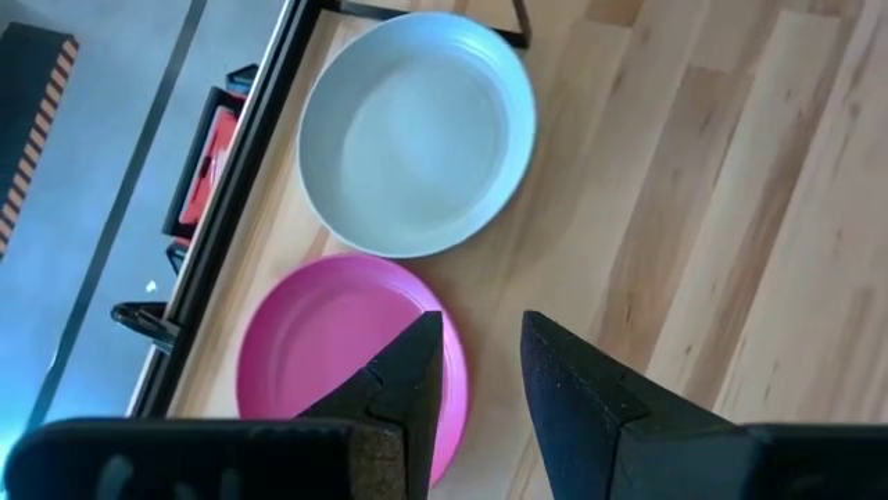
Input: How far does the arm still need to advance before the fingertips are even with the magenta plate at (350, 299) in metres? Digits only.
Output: 0.235
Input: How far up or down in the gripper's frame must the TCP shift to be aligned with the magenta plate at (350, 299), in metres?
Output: down by 0.105
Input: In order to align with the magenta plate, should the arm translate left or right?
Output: left
